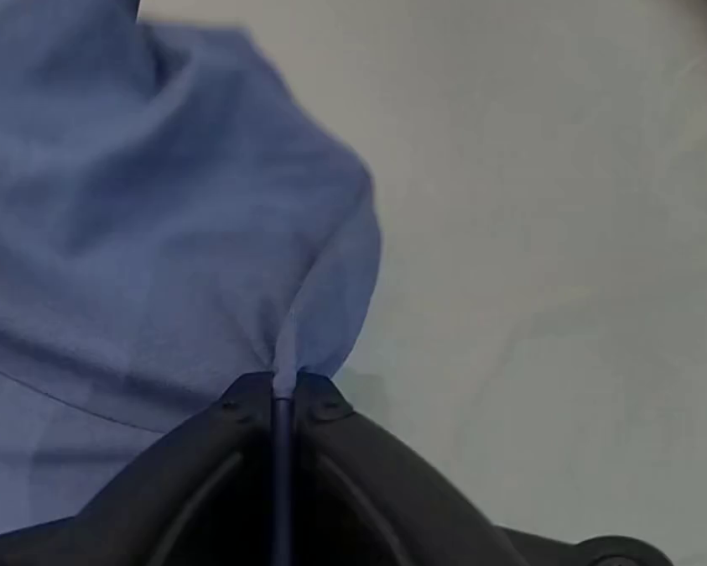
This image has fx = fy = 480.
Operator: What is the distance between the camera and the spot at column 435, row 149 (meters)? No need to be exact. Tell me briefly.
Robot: 0.22 m, roughly.
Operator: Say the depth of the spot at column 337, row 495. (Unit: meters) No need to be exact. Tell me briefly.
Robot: Roughly 0.08 m.
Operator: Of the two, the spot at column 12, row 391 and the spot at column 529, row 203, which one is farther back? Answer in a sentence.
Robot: The spot at column 529, row 203 is further.
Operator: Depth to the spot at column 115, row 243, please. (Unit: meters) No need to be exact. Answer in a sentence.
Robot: The spot at column 115, row 243 sits about 0.13 m away.
